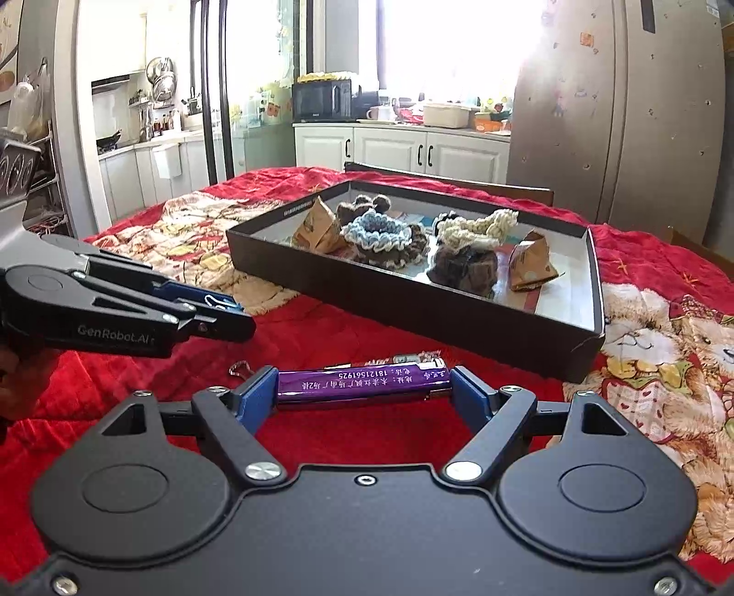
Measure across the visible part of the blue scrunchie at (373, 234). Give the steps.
Physical size ~ 5.4 cm
Opposite edges: (352, 222), (406, 246)
Apparent size = sqrt((406 - 352)**2 + (246 - 222)**2) = 59 px
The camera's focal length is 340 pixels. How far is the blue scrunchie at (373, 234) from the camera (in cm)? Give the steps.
Depth = focal length * physical size / apparent size = 340 * 5.4 / 59 = 31.1 cm
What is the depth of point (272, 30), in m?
1.768
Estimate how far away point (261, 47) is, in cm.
177.4
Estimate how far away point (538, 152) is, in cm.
109.7
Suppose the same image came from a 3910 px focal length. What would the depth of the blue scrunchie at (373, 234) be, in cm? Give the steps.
Depth = focal length * physical size / apparent size = 3910 * 5.4 / 59 = 357.9 cm
